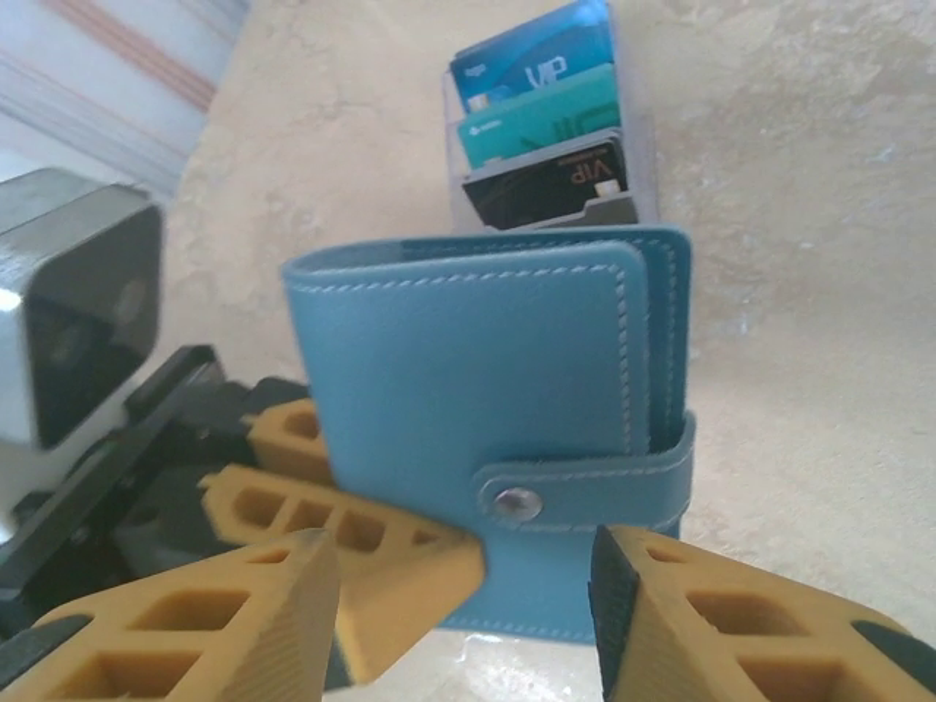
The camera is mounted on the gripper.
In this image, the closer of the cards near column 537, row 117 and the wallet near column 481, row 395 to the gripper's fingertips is the wallet.
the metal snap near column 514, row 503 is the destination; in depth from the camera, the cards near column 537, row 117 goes closer
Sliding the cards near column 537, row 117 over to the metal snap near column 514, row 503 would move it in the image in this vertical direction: down.
